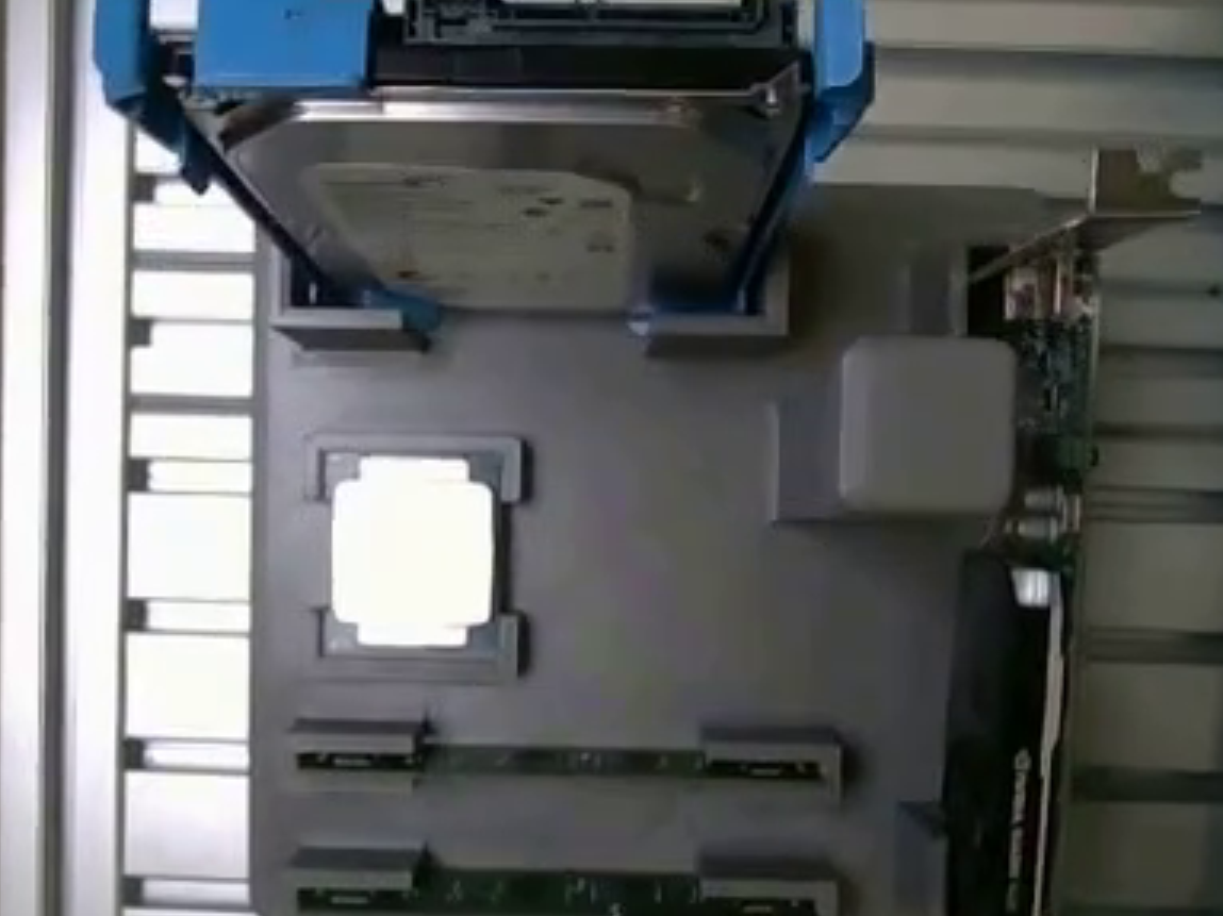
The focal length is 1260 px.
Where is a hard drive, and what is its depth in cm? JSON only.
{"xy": [496, 218], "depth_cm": 24.9}
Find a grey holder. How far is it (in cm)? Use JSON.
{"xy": [640, 604], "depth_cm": 34.3}
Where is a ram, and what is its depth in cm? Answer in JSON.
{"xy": [509, 892], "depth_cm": 34.6}
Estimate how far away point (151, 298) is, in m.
0.352
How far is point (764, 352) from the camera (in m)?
0.337
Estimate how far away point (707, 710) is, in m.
0.344
